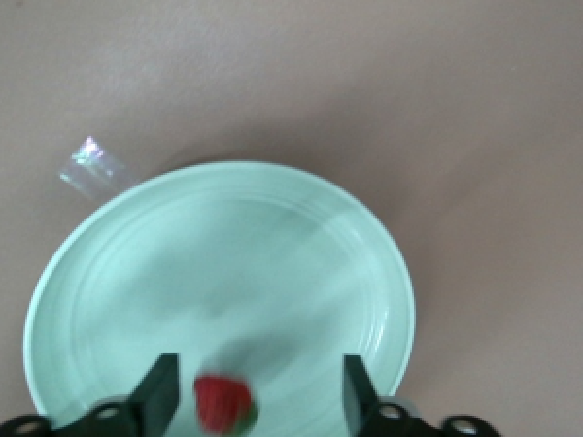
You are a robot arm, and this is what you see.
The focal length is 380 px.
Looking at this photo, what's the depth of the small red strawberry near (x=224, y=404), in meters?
About 0.187 metres.
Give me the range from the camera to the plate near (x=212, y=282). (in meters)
That's 0.205 metres.
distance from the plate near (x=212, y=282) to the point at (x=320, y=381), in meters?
Approximately 0.093 metres.
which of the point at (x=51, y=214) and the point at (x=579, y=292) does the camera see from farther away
The point at (x=579, y=292) is the farther one.
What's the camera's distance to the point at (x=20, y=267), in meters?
The point at (x=20, y=267) sits about 0.186 metres away.
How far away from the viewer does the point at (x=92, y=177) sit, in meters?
I'd estimate 0.183 metres.
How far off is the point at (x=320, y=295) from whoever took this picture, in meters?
Looks like 0.220 metres.
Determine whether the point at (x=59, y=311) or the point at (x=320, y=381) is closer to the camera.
The point at (x=59, y=311), by the look of it.
